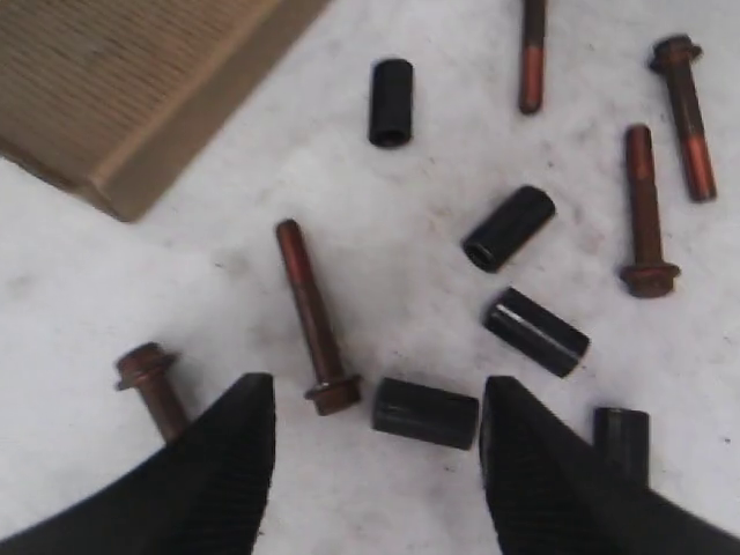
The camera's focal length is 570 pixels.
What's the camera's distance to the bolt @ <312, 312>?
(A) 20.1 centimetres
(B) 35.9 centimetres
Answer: A
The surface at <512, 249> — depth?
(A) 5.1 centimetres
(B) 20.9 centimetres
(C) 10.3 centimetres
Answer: B
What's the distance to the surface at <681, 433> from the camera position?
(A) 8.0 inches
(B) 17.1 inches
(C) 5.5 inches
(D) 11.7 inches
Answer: A
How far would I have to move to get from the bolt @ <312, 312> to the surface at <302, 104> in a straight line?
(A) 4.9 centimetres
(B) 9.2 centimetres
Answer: B
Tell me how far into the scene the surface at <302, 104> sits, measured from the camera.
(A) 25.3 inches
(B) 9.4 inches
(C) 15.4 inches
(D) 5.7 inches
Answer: B
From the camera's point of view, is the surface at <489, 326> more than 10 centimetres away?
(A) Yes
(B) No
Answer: A
